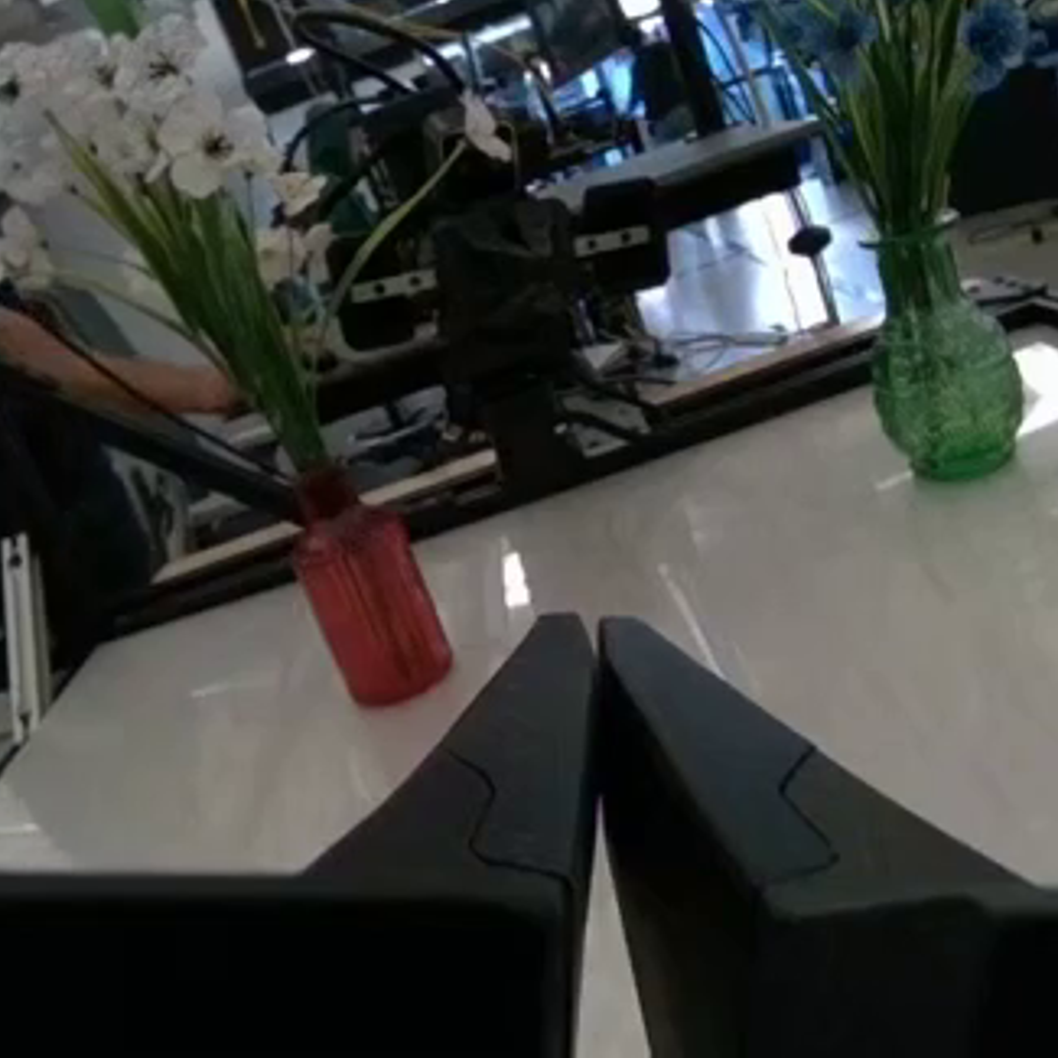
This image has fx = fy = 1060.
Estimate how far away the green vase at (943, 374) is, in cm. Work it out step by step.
Actual size ≈ 12.7 cm
Opposite edges: (912, 235), (967, 476)
Apparent size = √((967 − 912)² + (476 − 235)²) = 247 px
Depth = focal length × actual size / apparent size = 1060 × 12.7 / 247 = 54.5 cm
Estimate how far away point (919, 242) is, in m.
0.53
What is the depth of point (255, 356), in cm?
49.8
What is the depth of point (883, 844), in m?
0.06
